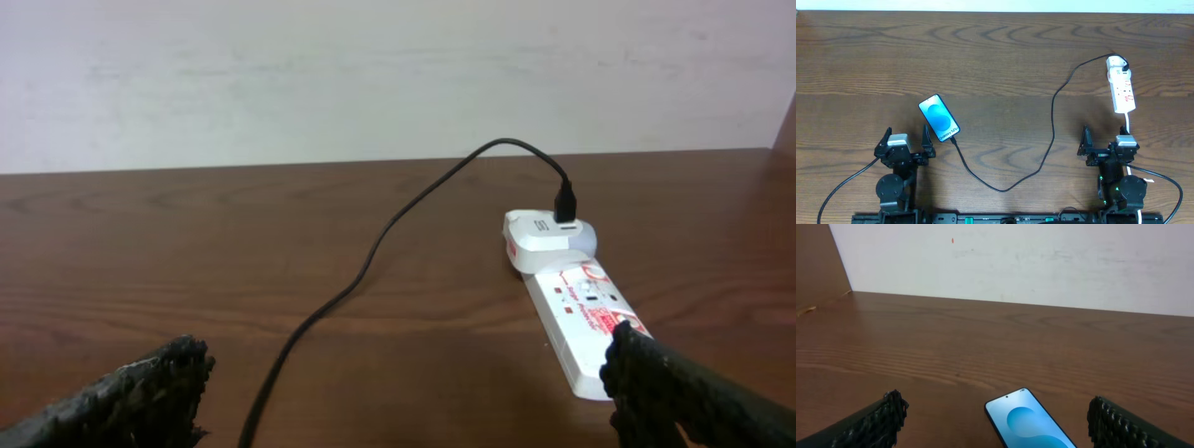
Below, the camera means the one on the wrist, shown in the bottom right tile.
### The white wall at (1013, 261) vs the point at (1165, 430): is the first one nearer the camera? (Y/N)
N

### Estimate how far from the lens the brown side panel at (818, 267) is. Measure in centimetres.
54.0 centimetres

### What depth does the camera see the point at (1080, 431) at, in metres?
0.263 metres

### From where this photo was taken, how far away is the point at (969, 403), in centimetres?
29.3 centimetres

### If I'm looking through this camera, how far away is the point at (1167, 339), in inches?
18.5 inches

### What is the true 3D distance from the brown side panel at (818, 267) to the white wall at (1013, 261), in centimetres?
52.6 centimetres

